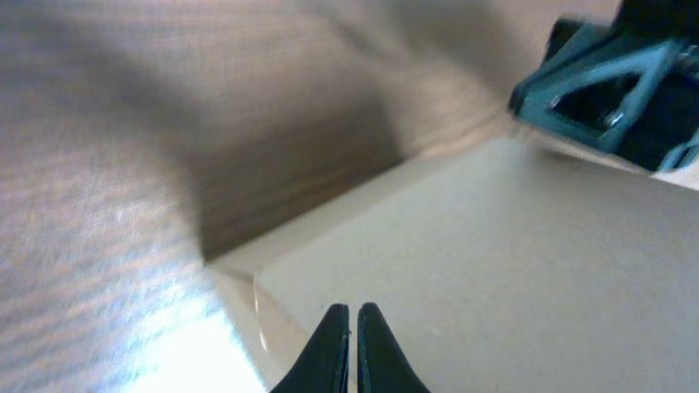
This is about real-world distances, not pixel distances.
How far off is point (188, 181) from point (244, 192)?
I'd say 0.035 metres.
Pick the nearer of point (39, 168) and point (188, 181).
That's point (39, 168).
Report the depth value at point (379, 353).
Its depth is about 0.066 metres.
